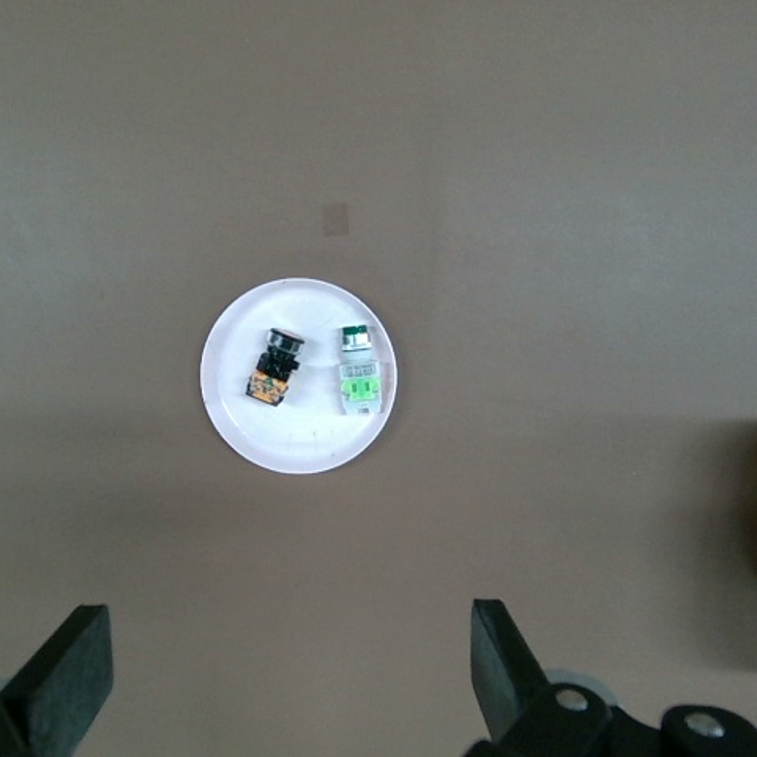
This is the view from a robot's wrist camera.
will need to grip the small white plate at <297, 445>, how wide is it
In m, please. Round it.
0.19 meters
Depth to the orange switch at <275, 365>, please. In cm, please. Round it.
56 centimeters
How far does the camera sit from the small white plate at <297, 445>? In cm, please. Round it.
60 centimeters
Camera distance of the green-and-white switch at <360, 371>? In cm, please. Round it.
56 centimeters
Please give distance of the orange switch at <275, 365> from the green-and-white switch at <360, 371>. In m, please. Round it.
0.08 meters
